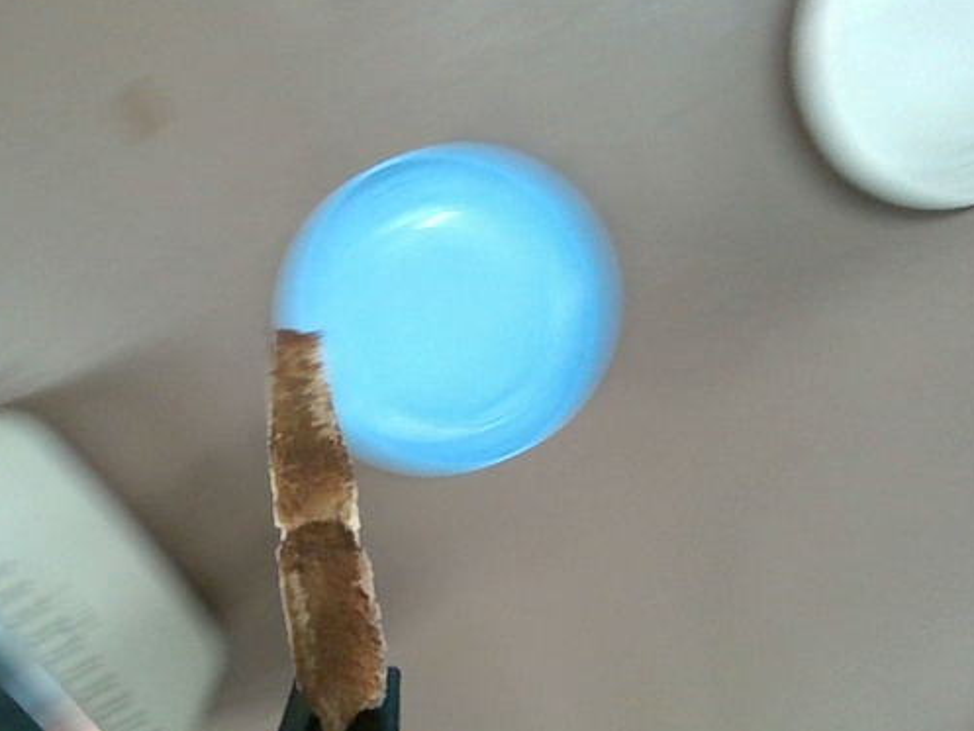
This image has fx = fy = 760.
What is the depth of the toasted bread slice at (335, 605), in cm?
13.5
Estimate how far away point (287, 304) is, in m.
0.488
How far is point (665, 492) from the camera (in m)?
0.522
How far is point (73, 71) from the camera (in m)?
0.450
